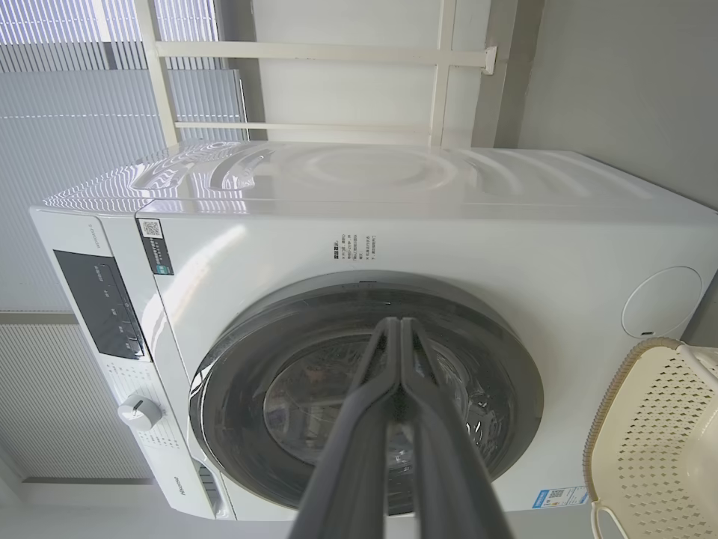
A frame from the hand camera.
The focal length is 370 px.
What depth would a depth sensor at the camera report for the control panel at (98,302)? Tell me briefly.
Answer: Maybe 43.8 cm.
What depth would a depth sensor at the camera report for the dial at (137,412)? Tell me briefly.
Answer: Maybe 50.5 cm.
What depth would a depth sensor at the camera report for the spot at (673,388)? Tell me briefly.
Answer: Maybe 40.8 cm.
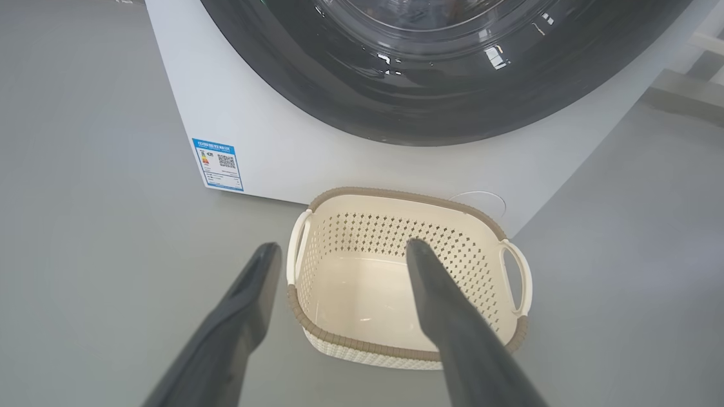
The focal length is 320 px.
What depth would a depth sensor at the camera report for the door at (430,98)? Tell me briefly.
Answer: Maybe 33.0 cm.
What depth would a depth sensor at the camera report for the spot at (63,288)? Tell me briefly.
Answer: Maybe 41.4 cm.
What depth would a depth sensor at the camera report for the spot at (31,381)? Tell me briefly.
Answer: Maybe 34.4 cm.
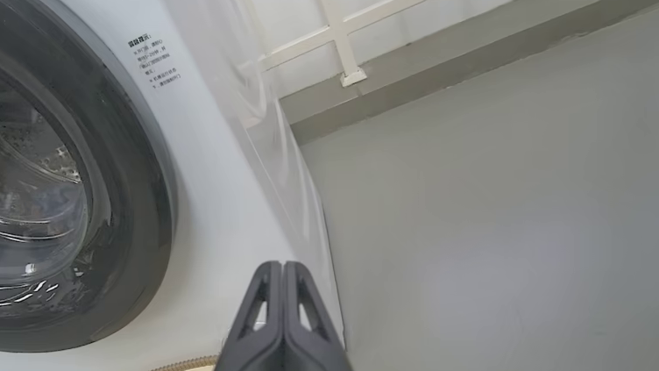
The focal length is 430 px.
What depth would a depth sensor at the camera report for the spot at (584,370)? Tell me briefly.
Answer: Maybe 48.4 cm.
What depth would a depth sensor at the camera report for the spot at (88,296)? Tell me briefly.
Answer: Maybe 43.1 cm.
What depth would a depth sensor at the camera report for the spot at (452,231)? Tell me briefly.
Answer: Maybe 72.8 cm.
